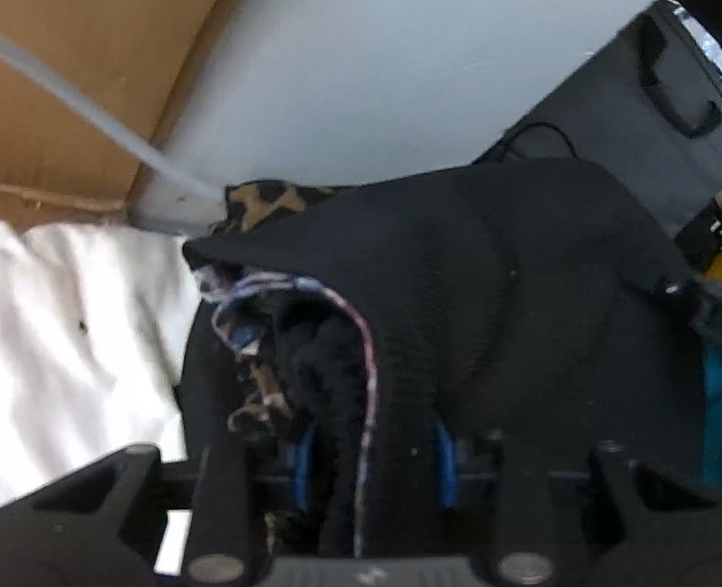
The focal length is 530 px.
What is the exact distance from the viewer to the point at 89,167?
222mm

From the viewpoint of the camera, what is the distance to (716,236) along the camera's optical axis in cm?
78.9

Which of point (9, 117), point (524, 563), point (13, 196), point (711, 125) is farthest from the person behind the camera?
point (711, 125)

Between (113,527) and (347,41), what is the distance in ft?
0.71

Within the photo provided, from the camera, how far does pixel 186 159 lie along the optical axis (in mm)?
249

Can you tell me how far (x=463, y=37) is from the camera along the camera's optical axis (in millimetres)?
233

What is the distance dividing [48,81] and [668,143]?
0.60 metres

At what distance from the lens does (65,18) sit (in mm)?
150

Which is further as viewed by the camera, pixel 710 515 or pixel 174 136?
pixel 174 136

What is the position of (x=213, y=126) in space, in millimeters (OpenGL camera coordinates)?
(-71, 80, -240)

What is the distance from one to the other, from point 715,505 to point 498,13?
0.761 feet

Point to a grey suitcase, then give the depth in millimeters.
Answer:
(663, 106), 484 millimeters

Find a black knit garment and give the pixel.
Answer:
[520,285]

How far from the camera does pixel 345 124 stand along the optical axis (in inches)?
10.44

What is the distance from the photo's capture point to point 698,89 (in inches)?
19.16

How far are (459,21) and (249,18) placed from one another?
0.321 feet

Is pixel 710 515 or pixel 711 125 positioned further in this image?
pixel 711 125

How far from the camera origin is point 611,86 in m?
0.47

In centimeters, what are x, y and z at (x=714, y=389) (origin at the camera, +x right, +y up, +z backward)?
(21.8, -6.0, -27.1)
